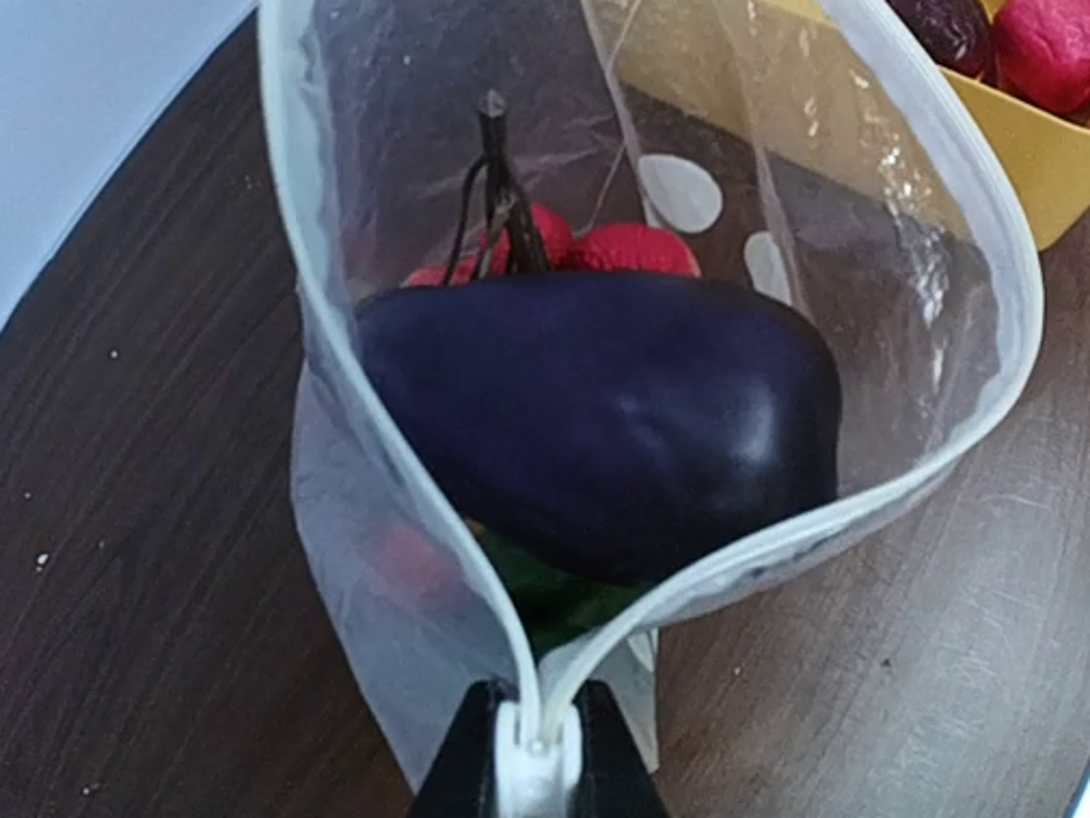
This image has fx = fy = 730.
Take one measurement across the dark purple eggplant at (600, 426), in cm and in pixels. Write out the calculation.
True size ≈ 6.3 cm
Edges: (600, 275), (600, 579)
Apparent size = 579 - 275 = 304 px
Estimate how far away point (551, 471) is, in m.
0.138
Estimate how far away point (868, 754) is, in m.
0.237
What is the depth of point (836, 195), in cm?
15.7
